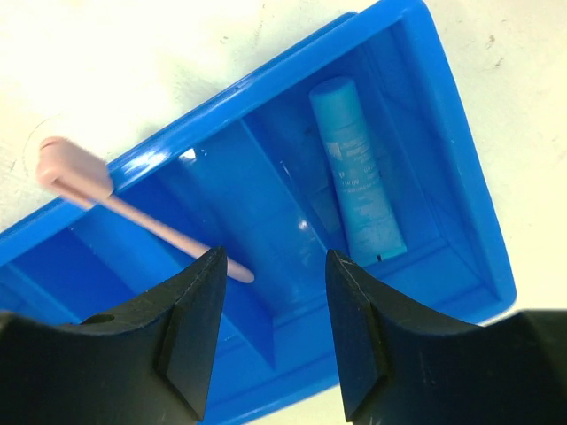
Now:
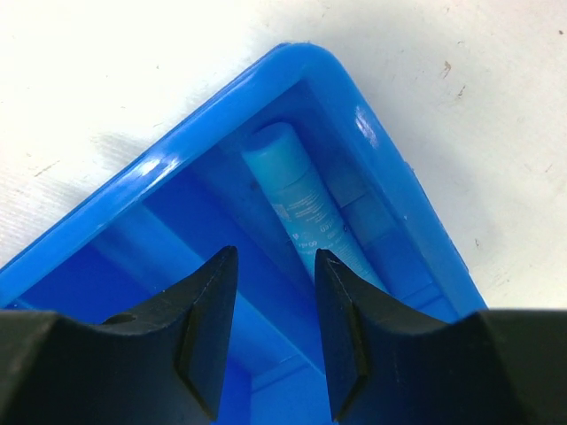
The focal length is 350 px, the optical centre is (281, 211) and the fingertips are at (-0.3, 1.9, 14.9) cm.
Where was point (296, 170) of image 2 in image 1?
[351, 116]
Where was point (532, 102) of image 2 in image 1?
[551, 78]
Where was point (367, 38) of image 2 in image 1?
[435, 7]
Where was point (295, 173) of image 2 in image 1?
[350, 117]
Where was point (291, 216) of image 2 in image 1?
[342, 154]
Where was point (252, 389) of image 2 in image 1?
[274, 326]
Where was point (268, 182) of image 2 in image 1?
[327, 123]
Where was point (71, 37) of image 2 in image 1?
out of view
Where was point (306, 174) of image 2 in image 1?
[358, 120]
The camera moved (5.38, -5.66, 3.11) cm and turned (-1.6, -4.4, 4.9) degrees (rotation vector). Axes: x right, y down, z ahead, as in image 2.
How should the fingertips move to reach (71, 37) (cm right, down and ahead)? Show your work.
In image 1: out of view, so can't triangulate
Depth by eye ≈ 16.5 cm
Right of the camera ≈ -10.1 cm
Down from the camera ≈ -8.3 cm
From the fingertips = (right, down, depth) - fingertips = (-10.1, -8.3, 16.5) - (-0.3, 1.9, 14.9) = (-9.8, -10.2, 1.6) cm
If I closed now, would that point be between the fingertips? no
